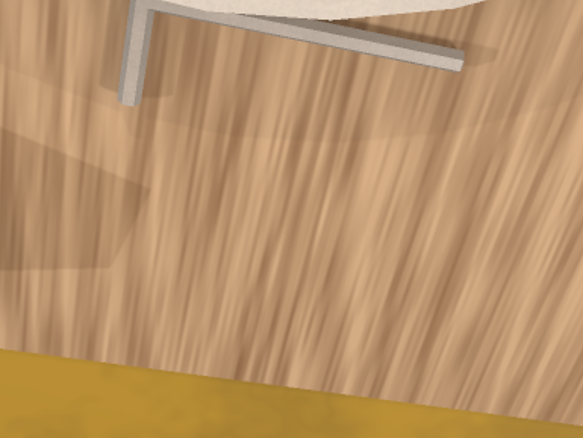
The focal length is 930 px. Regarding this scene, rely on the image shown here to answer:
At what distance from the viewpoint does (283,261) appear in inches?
8.53

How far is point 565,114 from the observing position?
197 mm

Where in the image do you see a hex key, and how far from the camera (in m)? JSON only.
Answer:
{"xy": [273, 28], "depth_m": 0.180}

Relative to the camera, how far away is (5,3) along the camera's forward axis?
181 millimetres

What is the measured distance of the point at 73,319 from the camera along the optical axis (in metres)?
0.22

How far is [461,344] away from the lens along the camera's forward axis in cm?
23.3

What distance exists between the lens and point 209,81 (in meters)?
0.19
